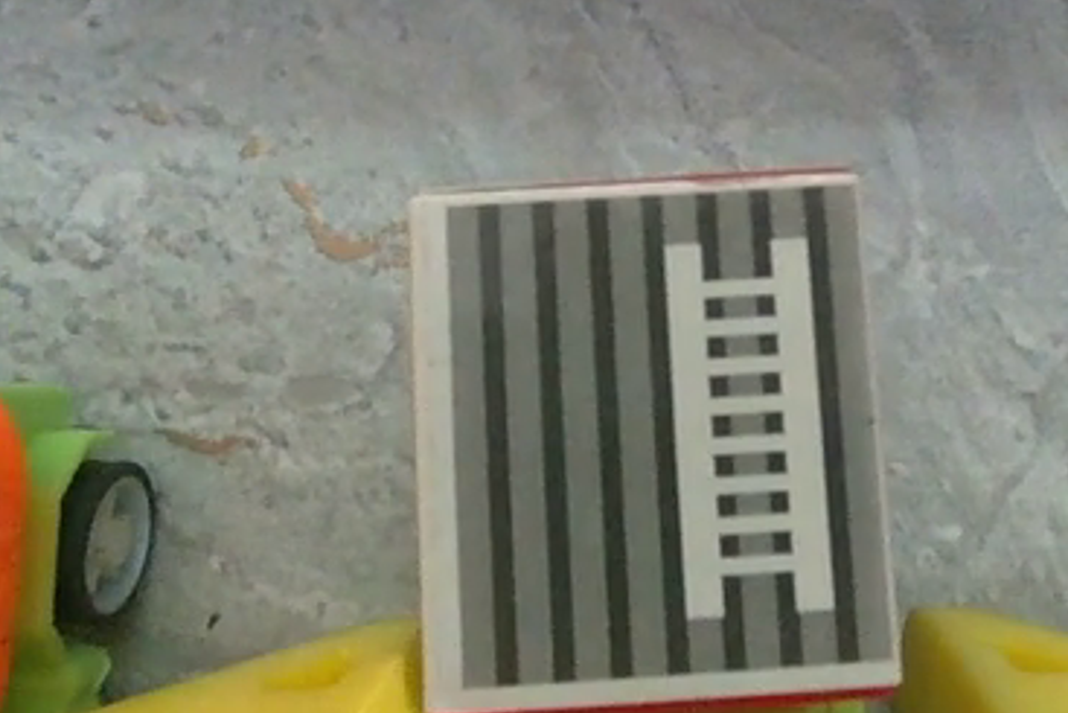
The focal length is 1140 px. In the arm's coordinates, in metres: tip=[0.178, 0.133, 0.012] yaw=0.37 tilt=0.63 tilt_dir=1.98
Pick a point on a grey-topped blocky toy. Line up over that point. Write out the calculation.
Grey-topped blocky toy: at (650, 464)
Spot straight below the gripper: (677, 661)
Offset right in the picture: about -0.001 m
Offset up in the picture: about 0.017 m
Picture right, in the arm's axes = (cos(yaw), sin(yaw)) = (cos(0.37), sin(0.37)) = (0.932, 0.362)
Picture up, in the arm's axes = (-sin(yaw), cos(yaw)) = (-0.362, 0.932)
Move = offset right * picture right + offset up * picture up = -0.001 * (0.932, 0.362) + 0.017 * (-0.362, 0.932) = (-0.007, 0.015) m
New position = tip + move = (0.178, 0.133) + (-0.007, 0.015) = (0.171, 0.148) m
Distance to move = sqrt((-0.007)^2 + 0.015^2) = 0.017 m
Lined up already (within 0.02 m)? 0.017 < 0.02, so yes
